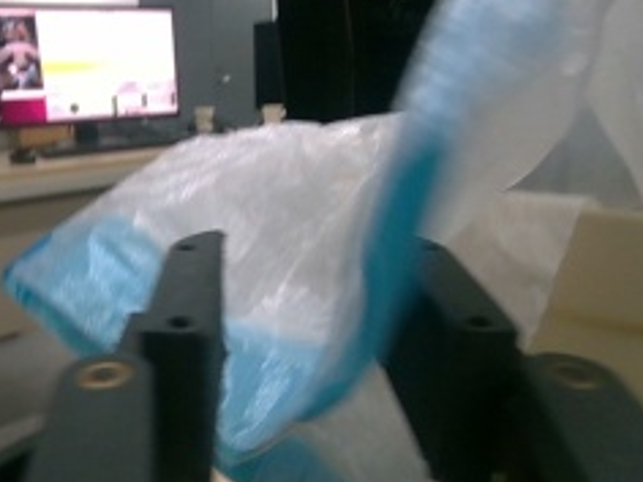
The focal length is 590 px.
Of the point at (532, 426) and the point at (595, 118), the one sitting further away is the point at (595, 118).
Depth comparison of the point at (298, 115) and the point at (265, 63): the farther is the point at (265, 63).
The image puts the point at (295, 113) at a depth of 1.5 metres.
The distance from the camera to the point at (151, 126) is 1.9 metres.
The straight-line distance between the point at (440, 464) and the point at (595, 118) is 0.1 metres.
